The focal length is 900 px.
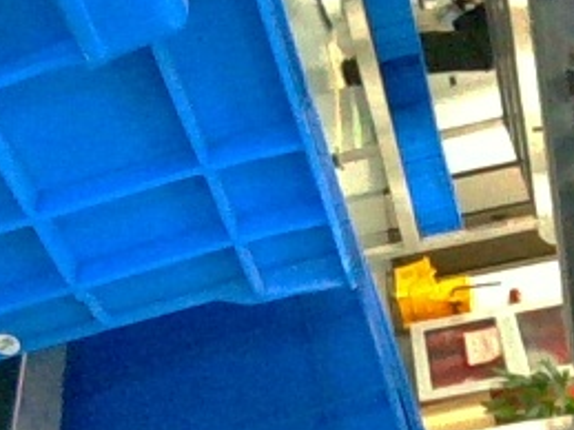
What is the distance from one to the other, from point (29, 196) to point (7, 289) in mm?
37

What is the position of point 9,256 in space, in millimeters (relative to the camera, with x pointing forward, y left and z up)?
(251, 77, -12)

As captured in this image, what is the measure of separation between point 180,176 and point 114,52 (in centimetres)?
4.3

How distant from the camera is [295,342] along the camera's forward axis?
0.418 metres

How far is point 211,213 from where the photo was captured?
246 mm

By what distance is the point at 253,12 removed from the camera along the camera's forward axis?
214 millimetres

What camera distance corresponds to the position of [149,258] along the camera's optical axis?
24.9cm

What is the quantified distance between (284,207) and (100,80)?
0.059 meters

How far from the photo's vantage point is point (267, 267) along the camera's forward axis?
0.265 metres

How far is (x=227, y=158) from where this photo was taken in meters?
0.231

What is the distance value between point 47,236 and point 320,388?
0.601 ft

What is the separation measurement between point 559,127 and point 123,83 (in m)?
0.987

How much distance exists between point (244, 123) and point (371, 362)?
19.3 cm

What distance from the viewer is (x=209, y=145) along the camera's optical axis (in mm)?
234

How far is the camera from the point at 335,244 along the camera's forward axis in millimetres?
262

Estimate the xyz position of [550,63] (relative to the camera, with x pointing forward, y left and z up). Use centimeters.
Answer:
(108.1, -31.5, 18.0)

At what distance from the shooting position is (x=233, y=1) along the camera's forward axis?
0.691 feet

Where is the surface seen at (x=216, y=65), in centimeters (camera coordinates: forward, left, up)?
(22.0, 1.7, 3.5)
